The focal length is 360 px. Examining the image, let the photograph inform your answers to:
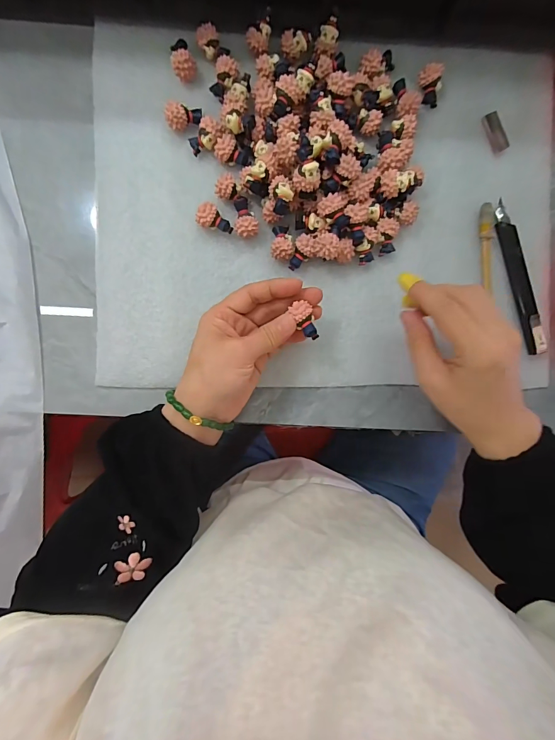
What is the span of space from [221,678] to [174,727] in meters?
0.027

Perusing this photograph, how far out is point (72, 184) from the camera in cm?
31.1

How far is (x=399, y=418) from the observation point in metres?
0.329

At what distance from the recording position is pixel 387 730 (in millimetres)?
162

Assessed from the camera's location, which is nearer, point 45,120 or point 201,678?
point 201,678

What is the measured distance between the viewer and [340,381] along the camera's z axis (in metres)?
0.326

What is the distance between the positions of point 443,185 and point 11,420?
0.433m

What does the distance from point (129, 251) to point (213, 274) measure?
0.240 ft

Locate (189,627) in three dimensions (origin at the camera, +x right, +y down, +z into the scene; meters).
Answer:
(-0.048, 0.138, 0.195)

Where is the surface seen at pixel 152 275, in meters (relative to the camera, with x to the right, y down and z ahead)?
(-0.108, -0.081, 0.314)

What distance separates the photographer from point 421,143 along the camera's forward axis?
13.02 inches

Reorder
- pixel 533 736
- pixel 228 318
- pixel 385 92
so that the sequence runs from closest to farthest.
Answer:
pixel 533 736, pixel 228 318, pixel 385 92

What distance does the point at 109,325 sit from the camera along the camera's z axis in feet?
1.023

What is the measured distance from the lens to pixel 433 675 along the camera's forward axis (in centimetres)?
18.3

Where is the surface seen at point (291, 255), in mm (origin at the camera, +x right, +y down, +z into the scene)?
(11, -97, 306)

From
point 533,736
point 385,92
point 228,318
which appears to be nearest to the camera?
point 533,736

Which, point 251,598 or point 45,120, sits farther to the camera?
point 45,120

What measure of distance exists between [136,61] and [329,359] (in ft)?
0.989

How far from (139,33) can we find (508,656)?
1.699 ft

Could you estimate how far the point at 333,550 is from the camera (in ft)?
0.862

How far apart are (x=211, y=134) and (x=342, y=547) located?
0.342 metres

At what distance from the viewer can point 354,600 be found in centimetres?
22.4
